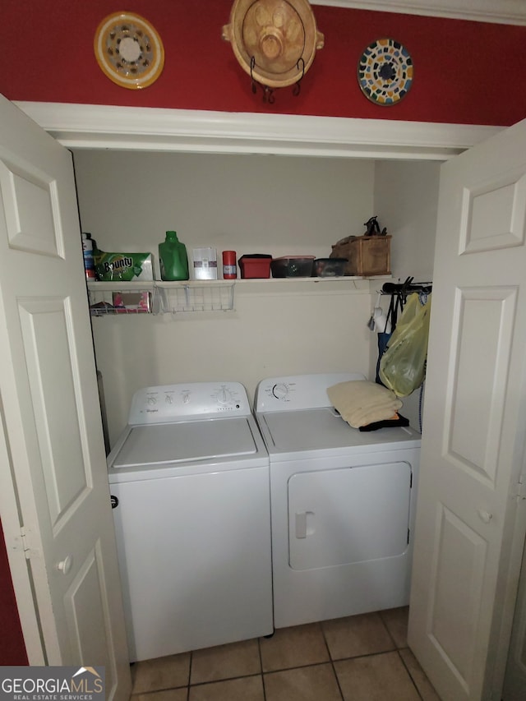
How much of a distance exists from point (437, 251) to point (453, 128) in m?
0.40

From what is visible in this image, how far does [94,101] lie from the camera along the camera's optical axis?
91 centimetres

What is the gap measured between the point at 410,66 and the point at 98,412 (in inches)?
62.6

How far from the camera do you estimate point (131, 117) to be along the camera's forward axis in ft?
3.01

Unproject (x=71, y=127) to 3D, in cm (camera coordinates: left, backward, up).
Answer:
(55, -91, 64)

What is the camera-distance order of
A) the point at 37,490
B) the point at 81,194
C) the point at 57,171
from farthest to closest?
1. the point at 81,194
2. the point at 57,171
3. the point at 37,490

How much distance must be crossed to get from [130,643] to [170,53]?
2303 millimetres

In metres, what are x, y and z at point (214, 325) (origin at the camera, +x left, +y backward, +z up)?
(0.32, -2.06, 0.16)

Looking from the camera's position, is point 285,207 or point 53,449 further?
point 285,207

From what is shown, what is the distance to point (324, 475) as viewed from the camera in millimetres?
1477

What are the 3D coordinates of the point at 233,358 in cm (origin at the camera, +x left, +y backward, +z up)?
(20, -212, -6)

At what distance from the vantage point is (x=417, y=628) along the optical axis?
1444mm

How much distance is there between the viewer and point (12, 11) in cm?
84

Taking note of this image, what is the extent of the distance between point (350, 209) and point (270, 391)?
4.31 ft

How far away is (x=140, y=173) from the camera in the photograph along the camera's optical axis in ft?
6.09

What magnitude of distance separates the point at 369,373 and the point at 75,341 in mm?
1882

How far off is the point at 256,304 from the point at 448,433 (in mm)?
1306

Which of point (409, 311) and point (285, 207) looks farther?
point (285, 207)

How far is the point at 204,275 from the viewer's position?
5.80 feet

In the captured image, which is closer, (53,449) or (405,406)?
(53,449)

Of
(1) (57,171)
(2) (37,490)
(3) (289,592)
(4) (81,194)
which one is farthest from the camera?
(4) (81,194)

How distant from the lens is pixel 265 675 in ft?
4.77

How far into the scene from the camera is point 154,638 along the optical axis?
1454 millimetres
